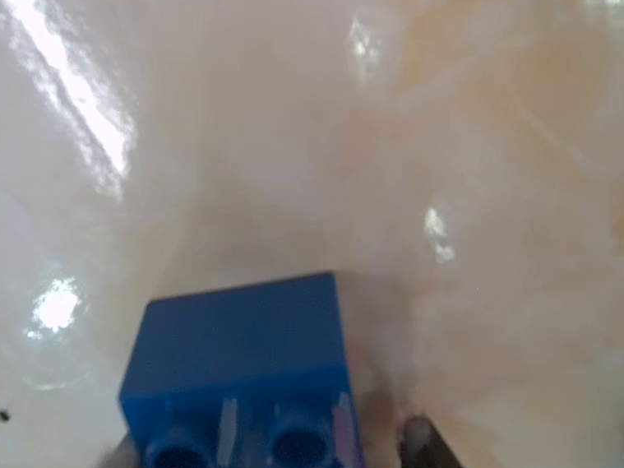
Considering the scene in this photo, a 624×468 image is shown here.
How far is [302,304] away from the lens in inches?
3.47

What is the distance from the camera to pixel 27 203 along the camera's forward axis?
0.273 ft

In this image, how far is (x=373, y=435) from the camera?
0.112 metres

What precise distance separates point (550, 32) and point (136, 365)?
7.3 cm

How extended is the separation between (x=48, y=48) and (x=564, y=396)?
0.104 metres

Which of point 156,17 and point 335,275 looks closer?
point 156,17

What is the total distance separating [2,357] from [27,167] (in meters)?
0.036

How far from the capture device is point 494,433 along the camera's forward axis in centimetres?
11.4

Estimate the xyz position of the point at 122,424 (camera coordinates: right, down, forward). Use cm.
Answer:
(-3.6, 3.2, 10.7)

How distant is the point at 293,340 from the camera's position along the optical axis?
0.082 m

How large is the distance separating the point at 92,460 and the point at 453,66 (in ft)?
0.309

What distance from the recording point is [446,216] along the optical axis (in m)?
0.090

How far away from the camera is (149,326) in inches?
3.47

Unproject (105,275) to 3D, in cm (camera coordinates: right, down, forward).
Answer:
(-3.4, 0.6, 9.1)

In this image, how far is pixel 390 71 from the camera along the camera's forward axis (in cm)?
7.7

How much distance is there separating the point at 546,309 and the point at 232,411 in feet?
0.183

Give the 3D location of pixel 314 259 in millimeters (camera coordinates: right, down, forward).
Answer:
(0, 3, 92)

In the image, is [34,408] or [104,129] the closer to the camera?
[104,129]

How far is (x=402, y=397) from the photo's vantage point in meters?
0.108

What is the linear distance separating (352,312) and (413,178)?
0.97 inches
